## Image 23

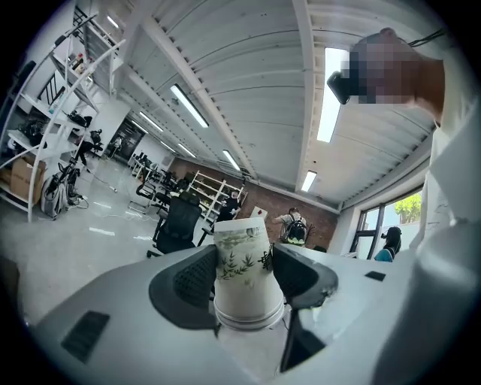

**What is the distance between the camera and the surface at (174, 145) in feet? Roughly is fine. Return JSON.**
{"estimate_ft": 17}

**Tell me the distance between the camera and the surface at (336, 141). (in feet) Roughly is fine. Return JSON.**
{"estimate_ft": 5}

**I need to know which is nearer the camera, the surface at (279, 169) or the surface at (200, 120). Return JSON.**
{"estimate": "surface at (200, 120)"}

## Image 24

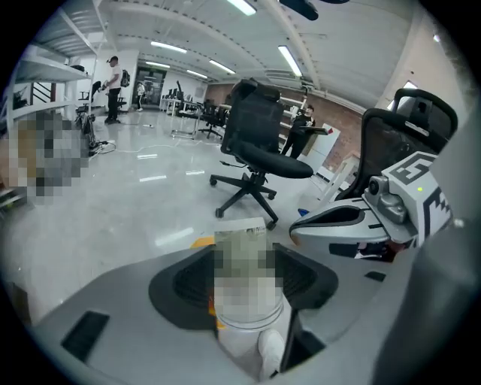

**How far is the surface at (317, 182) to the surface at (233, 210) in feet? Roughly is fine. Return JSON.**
{"estimate_ft": 9}

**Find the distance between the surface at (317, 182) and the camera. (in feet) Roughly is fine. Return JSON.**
{"estimate_ft": 9}

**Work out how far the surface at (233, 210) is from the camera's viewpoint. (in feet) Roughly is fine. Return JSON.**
{"estimate_ft": 3}

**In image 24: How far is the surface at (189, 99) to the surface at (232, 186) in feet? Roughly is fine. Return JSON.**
{"estimate_ft": 20}

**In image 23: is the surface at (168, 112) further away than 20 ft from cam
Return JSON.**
{"estimate": false}

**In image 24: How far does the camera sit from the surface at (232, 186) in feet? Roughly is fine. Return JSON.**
{"estimate_ft": 4}

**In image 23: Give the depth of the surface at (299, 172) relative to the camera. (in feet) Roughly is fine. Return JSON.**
{"estimate_ft": 9}

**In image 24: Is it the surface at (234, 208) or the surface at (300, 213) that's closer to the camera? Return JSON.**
{"estimate": "surface at (234, 208)"}

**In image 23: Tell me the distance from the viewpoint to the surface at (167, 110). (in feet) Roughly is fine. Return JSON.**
{"estimate_ft": 9}

